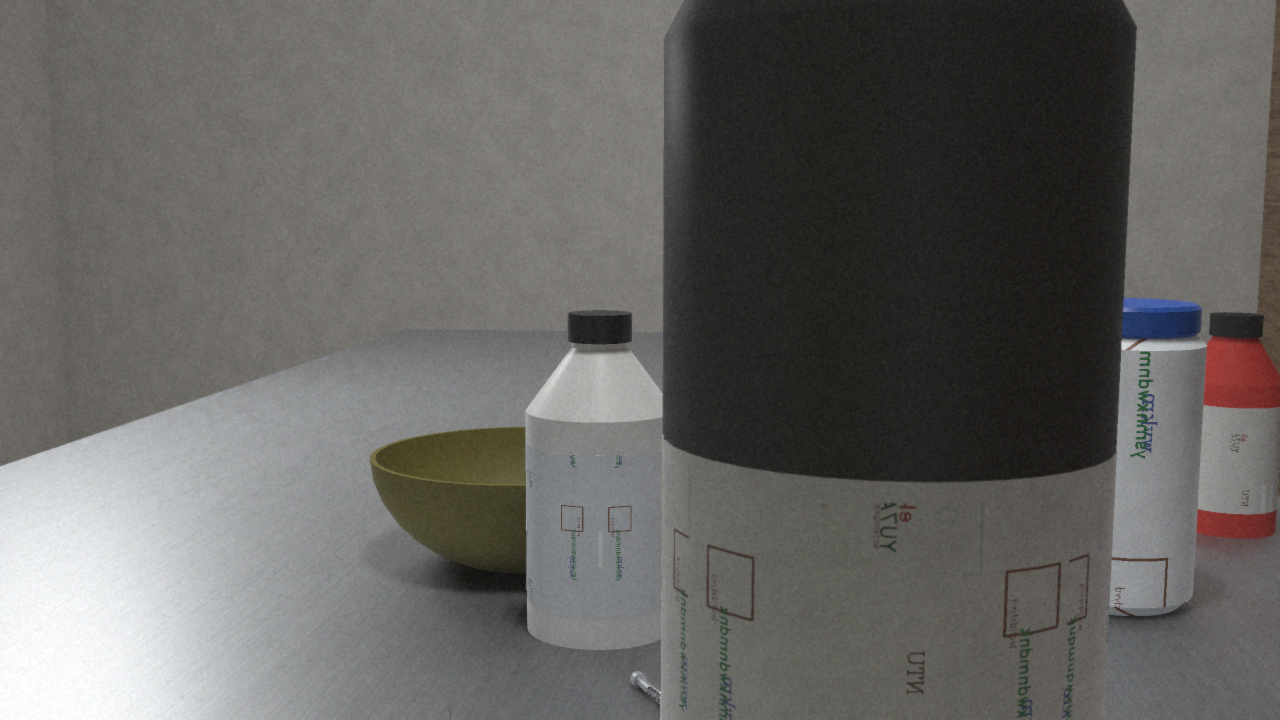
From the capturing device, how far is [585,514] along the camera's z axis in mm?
578

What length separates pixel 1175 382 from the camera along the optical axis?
0.616 m

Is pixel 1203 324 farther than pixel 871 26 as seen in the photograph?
Yes

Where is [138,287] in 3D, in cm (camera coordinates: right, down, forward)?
(-142.1, -20.5, 367.5)

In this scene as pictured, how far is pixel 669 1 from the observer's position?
119.94 inches

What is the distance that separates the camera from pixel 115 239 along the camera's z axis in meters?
3.684

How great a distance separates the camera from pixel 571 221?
3.196 meters

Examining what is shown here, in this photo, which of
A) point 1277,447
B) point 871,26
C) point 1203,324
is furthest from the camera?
point 1203,324

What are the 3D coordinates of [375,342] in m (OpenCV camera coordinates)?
(-0.375, -0.025, 1.840)

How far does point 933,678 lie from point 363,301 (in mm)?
3306

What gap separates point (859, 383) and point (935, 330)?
15mm

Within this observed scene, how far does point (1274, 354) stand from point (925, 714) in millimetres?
2685

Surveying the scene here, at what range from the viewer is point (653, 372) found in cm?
152.7

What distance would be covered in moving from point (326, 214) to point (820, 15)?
11.000 feet

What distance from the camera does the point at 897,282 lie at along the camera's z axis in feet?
0.696

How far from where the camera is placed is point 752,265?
222 millimetres

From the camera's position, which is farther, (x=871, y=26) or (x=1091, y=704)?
(x=1091, y=704)
